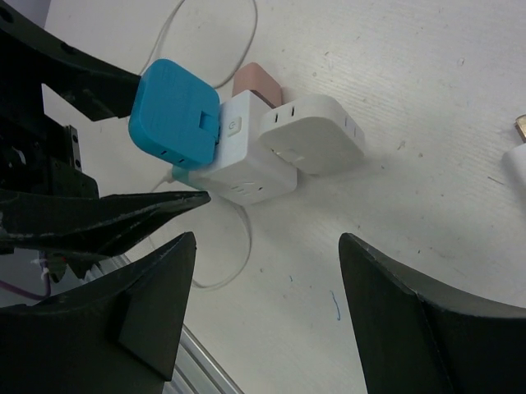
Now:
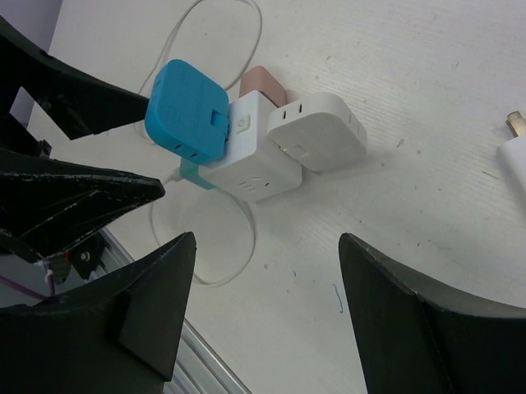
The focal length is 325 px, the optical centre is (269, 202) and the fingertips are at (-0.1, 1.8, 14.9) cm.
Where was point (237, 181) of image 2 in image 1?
[229, 186]
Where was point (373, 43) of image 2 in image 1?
[374, 37]
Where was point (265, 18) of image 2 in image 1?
[260, 10]
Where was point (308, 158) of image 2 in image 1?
[303, 162]
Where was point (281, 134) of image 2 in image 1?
[273, 137]
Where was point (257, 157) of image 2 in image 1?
[248, 161]
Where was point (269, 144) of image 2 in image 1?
[262, 147]
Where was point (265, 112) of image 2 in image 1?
[258, 113]
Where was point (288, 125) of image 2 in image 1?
[280, 129]
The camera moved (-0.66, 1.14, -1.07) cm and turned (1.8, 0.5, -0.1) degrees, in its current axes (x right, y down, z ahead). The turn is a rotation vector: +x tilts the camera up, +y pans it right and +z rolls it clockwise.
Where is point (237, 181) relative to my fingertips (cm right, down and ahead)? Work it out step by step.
In image 1: (229, 186)
Lens distortion: small
Without the rotation = (229, 186) rotated by (-1.8, -0.5, 0.1) degrees = (226, 196)
Parallax in y = 196 - 181 = 15 px
Pixels from centre = 196 - 202 = -6 px
Depth = (focal length · move down - pixels from centre · move ahead) / parallax = (325 · 1.14 - (-6) · (-1.07)) / 15 = (370.5 - 6.42) / 15 = 364.08 / 15 = 24.3 cm
Right of the camera = (x - centre x) · depth / focal length = (237 - 269) · 24.3 / 325 = -2.4 cm
Down from the camera = (y - centre y) · depth / focal length = (181 - 202) · 24.3 / 325 = -1.6 cm
From the fingertips = (right, down, depth) - fingertips = (-2.4, -1.6, 24.3) - (-0.1, 1.8, 14.9) = (-2.3, -3.4, 9.4) cm
Would the fingertips close on that exact spot? no
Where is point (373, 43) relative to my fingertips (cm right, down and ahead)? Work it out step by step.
In image 1: (374, 37)
Lens distortion: small
Without the rotation = (374, 37) rotated by (-1.8, -0.5, 0.1) degrees = (370, 50)
Parallax in y = 50 - 43 = 7 px, too small to triangulate
Depth ≈ 26.1 cm
Right of the camera ≈ 8.5 cm
Down from the camera ≈ -13.0 cm
From the fingertips = (right, down, depth) - fingertips = (8.5, -13.0, 26.1) - (-0.1, 1.8, 14.9) = (8.6, -14.8, 11.2) cm
Would the fingertips close on that exact spot? no
